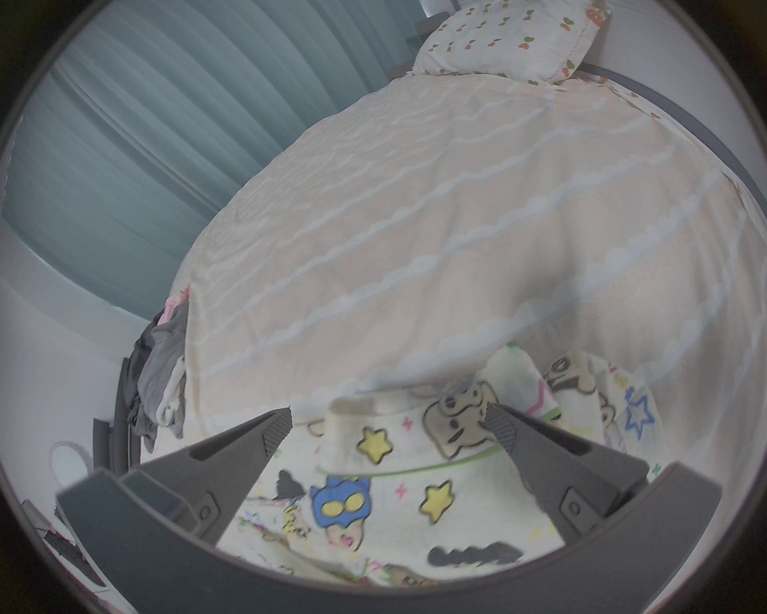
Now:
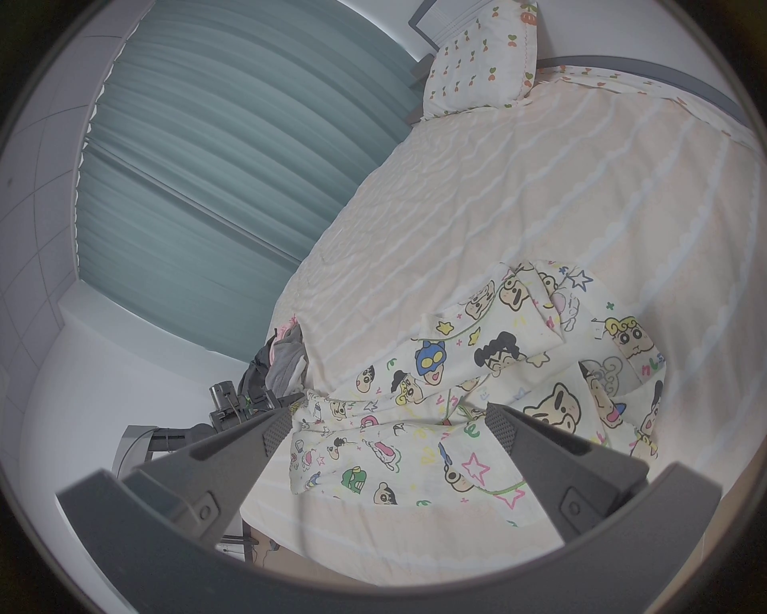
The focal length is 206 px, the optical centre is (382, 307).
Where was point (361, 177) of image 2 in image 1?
[315, 122]
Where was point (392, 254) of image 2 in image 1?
[312, 231]
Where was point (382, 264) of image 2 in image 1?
[294, 245]
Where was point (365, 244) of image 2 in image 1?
[284, 205]
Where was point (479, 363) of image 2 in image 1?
[437, 565]
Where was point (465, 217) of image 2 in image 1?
[450, 202]
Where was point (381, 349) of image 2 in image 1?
[265, 407]
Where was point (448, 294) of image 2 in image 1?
[393, 359]
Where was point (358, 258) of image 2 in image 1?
[270, 224]
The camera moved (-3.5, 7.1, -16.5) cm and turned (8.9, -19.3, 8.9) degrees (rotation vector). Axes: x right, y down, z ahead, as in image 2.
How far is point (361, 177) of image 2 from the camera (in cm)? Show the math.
Same point in image 1: (315, 122)
Lens distortion: too large to triangulate
Estimated depth ≈ 131.6 cm
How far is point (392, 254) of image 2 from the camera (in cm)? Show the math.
Same point in image 1: (312, 231)
Lens distortion: small
Corrected for the turn = (312, 231) rotated by (-8.9, 19.3, -8.9) degrees = (378, 274)
Parallax in y = 274 - 254 = 20 px
Pixels from centre = 274 - 307 = -33 px
Depth = (focal length * move down - pixels from centre * move ahead) / parallax = (206 * 7.1 - (-33) * (-16.5)) / 20 = (1462.6 - 544.5) / 20 = 918.1 / 20 = 45.9 cm
